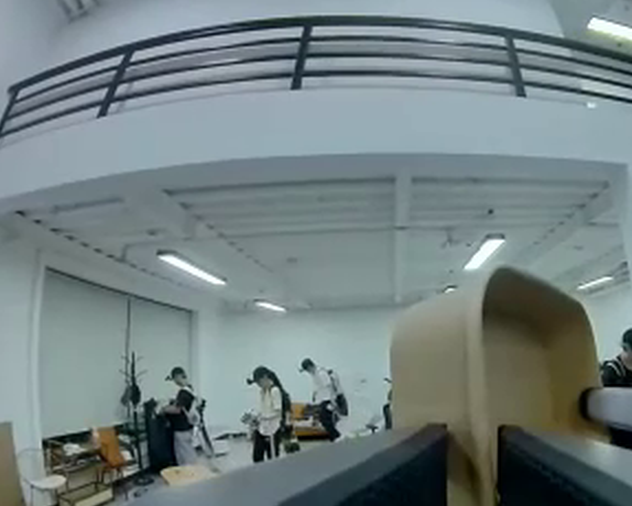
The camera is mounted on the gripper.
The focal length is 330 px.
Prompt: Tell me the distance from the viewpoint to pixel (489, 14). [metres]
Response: 2.328 metres

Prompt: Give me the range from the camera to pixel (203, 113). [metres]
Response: 2.100 metres

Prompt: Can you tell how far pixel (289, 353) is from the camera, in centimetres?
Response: 578.8 centimetres

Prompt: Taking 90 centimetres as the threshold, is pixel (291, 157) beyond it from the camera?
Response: Yep

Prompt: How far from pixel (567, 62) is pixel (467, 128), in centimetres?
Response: 143.4 centimetres

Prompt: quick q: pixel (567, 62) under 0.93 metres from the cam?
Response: Nope

